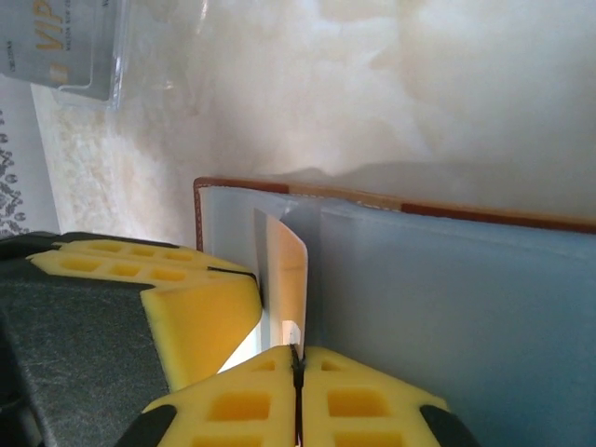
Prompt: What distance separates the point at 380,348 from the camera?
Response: 8.5 cm

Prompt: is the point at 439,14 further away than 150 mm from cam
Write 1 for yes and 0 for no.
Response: 0

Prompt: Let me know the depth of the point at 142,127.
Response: 19.9 cm

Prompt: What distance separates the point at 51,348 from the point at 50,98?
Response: 40.5 cm

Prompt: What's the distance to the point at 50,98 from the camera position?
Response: 39.1 cm

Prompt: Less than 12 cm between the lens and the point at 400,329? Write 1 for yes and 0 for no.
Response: 1

